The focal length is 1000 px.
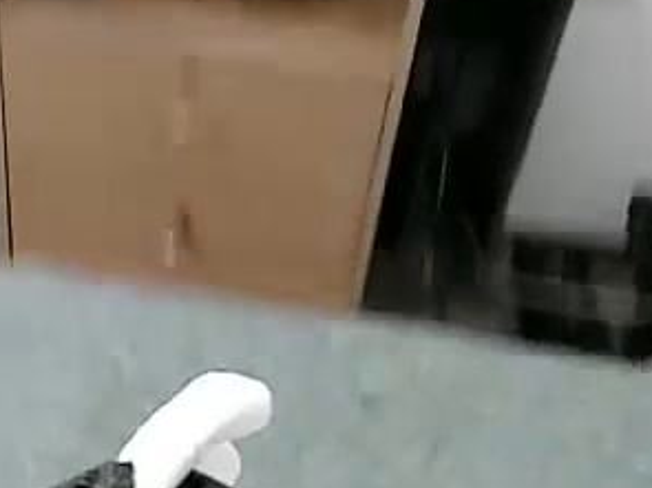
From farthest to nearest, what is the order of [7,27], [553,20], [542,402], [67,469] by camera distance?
[553,20]
[7,27]
[542,402]
[67,469]

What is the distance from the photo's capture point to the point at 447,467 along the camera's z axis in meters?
0.56

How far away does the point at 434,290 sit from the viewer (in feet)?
5.27

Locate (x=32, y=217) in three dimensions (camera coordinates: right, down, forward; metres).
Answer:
(-0.406, -0.039, 1.360)

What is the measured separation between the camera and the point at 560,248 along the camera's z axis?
1.60 meters

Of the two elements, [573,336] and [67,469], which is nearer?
[67,469]

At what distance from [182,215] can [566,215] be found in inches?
25.17

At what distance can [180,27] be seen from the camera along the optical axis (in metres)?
1.21

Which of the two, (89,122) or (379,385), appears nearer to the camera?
(379,385)

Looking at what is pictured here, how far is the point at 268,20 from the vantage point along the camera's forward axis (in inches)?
49.18

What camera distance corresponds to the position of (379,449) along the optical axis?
56.1cm

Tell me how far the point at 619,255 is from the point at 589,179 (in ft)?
0.43

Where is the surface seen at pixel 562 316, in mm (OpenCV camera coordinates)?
(334, 106, 1504)

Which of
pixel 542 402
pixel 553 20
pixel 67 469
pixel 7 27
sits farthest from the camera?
pixel 553 20

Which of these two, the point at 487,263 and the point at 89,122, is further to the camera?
the point at 487,263

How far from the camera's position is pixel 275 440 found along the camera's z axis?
0.56 meters

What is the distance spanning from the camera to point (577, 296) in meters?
1.50

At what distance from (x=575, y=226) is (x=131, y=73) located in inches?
29.87

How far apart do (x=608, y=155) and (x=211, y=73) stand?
25.00 inches

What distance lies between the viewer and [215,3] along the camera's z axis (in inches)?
50.39

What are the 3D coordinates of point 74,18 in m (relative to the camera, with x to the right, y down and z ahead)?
(-0.302, -0.272, 1.200)

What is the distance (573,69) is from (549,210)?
226mm

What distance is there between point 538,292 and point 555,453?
97.5cm
